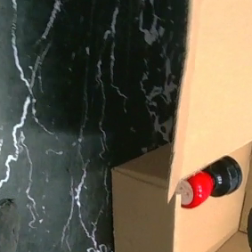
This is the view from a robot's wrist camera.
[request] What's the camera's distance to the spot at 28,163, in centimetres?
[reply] 23.5 cm.
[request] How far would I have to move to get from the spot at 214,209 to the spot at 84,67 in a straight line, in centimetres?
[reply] The distance is about 27.0 cm.
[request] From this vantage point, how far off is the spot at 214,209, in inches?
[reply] Depth: 17.6 in.
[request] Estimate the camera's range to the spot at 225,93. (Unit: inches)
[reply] It's 10.2 in away.
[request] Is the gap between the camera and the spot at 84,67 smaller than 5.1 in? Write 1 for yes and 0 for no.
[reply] 0
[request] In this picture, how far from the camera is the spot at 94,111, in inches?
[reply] Roughly 10.6 in.
